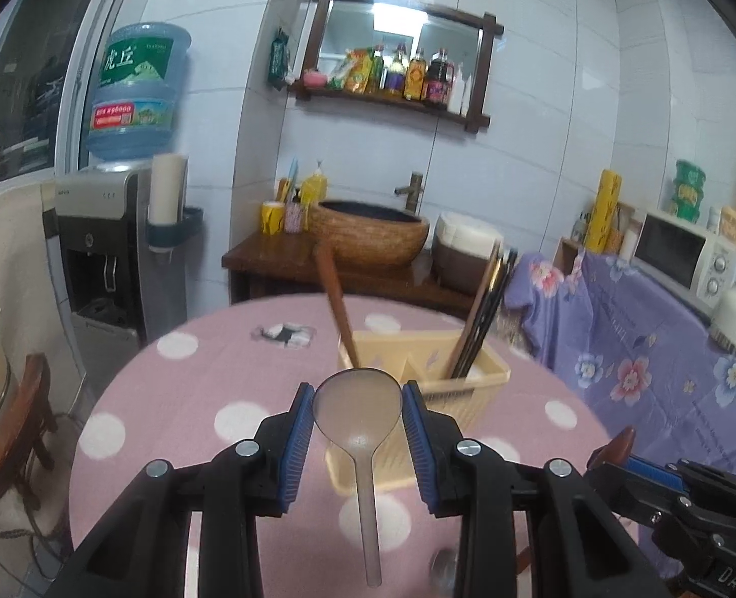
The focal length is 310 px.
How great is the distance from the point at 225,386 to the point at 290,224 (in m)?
0.810

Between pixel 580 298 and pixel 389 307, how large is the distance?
686 mm

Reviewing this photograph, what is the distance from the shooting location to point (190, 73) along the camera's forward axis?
24.23 inches

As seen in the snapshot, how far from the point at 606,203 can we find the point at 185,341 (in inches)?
56.21

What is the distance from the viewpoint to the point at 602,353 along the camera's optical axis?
83.0cm

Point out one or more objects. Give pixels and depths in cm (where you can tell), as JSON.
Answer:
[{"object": "water dispenser", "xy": [111, 255]}, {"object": "basket", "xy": [403, 453]}, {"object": "holder", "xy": [465, 376]}, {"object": "translucent plastic spoon", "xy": [358, 417], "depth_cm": 11.8}]

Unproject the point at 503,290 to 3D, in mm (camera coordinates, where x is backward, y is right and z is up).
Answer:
(-288, 134, 9)

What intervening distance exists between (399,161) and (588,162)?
899 millimetres

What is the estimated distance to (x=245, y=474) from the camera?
64mm

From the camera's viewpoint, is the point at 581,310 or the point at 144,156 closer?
the point at 144,156

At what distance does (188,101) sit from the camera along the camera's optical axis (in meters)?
0.656

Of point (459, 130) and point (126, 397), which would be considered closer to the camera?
point (126, 397)

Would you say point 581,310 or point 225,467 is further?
point 581,310

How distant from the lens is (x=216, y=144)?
2.372 ft

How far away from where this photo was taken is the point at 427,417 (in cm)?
9.1

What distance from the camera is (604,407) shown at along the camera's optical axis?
0.712 meters

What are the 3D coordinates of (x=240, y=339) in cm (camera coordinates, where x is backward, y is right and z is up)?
(-46.9, -20.7, -6.5)

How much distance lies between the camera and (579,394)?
0.812m
